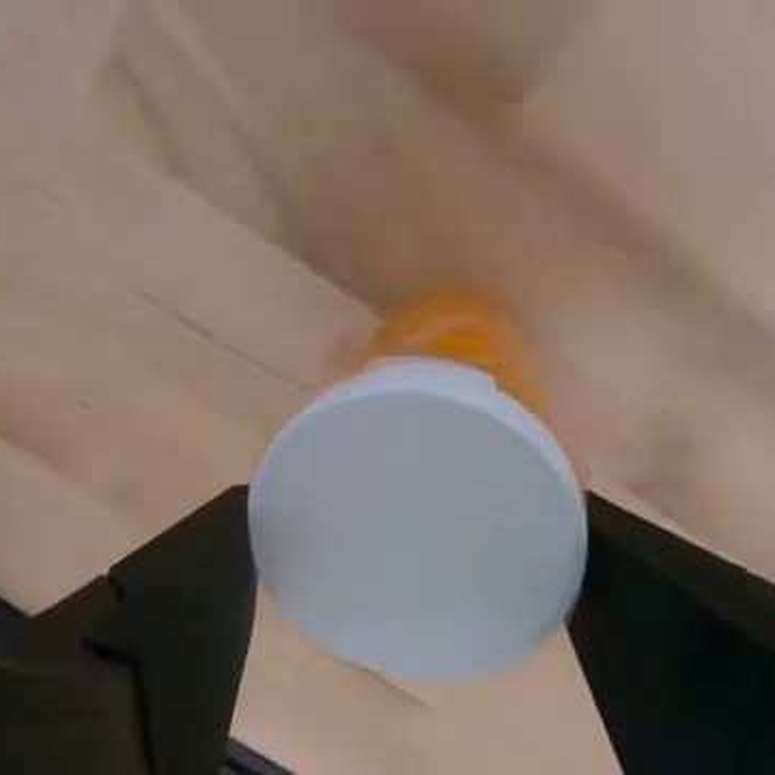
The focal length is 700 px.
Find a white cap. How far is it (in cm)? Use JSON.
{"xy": [420, 504], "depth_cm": 8.4}
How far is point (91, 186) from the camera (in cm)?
16.1
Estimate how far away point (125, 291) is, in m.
0.170
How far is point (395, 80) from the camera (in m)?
0.141
